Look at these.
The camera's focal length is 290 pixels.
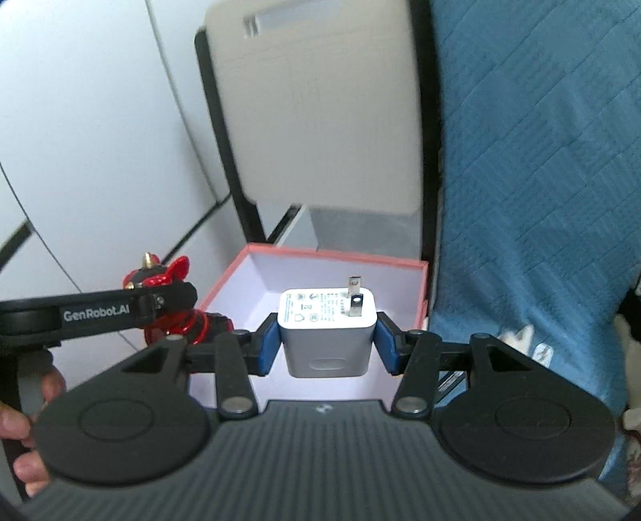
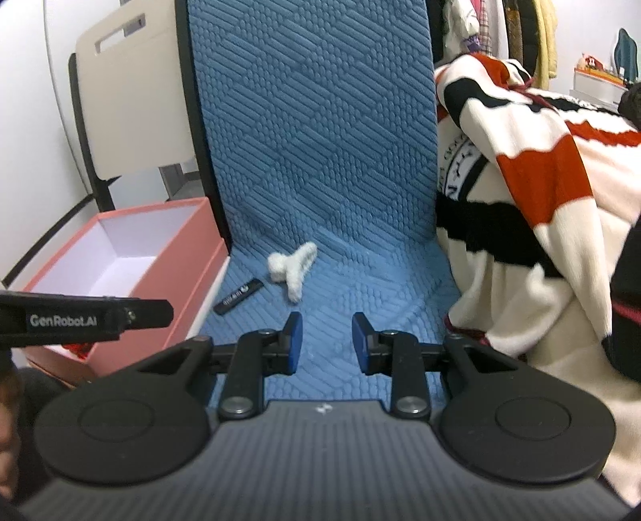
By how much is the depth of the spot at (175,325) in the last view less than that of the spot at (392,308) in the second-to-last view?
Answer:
12.9 cm.
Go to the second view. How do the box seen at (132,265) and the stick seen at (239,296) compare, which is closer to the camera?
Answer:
The stick.
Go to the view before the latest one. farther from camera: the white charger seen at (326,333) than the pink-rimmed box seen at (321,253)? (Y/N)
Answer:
N.
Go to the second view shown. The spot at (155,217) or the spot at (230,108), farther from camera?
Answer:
The spot at (155,217).
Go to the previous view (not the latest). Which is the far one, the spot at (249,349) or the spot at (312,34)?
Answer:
The spot at (312,34).
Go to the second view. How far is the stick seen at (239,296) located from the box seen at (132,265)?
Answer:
~30.8 cm.
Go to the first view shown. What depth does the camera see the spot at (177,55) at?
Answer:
~45.7 cm.
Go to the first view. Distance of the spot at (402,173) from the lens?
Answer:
~36.7 cm.
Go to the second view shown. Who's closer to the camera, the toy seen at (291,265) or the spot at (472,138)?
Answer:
The spot at (472,138).
